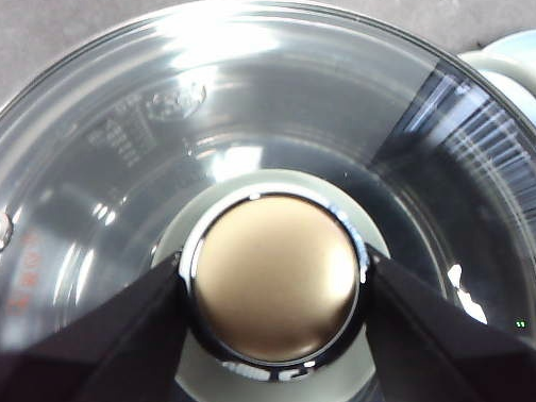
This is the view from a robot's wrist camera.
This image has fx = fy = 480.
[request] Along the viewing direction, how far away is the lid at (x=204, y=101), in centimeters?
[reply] About 19.3 cm.
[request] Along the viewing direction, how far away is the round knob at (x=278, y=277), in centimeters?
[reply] About 10.3 cm.
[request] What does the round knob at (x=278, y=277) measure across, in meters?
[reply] Around 0.035 m, I'd say.
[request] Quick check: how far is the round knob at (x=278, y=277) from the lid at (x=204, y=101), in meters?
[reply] Estimated: 0.107 m.
